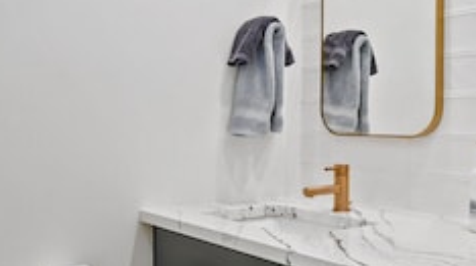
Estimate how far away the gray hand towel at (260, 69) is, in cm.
180.6
